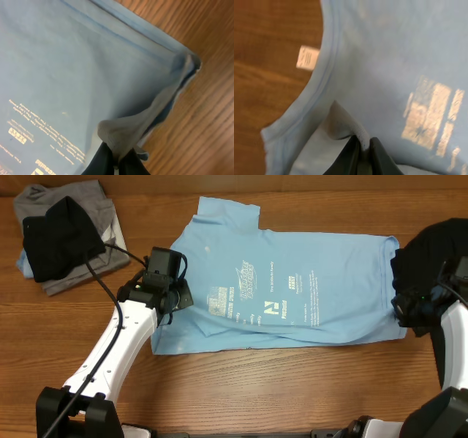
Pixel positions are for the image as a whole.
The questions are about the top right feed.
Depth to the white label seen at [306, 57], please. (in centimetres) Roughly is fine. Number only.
20
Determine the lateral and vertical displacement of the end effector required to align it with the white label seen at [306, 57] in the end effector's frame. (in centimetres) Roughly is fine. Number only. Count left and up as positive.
7, 2
